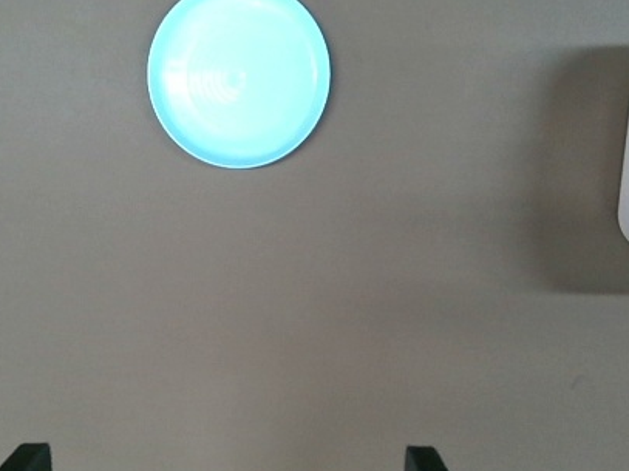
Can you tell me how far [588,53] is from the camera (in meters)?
0.631

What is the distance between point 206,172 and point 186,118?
6.0 cm

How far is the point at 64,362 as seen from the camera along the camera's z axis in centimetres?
66.5

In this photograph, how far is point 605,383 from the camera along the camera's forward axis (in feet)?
2.268

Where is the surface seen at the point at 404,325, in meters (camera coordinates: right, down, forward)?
(0.098, 0.100, 0.672)

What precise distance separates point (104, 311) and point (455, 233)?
396 millimetres

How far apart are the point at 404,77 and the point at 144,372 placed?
43.1 centimetres

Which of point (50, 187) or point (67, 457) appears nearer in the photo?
point (50, 187)

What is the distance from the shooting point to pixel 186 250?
0.649 m

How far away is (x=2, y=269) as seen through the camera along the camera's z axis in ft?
2.114

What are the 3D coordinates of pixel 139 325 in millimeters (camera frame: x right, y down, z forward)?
(-198, 101, 661)

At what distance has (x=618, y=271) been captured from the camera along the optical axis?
67.0 cm

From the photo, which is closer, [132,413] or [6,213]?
[6,213]

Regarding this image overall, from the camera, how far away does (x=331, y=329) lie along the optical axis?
67.0cm

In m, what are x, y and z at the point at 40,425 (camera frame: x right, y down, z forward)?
(-0.324, 0.225, 0.676)

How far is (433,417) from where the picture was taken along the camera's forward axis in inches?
27.22

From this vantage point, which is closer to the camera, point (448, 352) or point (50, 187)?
point (50, 187)

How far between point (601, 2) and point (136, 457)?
70.4 cm

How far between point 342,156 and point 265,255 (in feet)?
0.441

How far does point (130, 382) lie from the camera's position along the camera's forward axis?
67.1cm

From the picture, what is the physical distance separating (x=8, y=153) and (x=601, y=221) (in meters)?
0.640
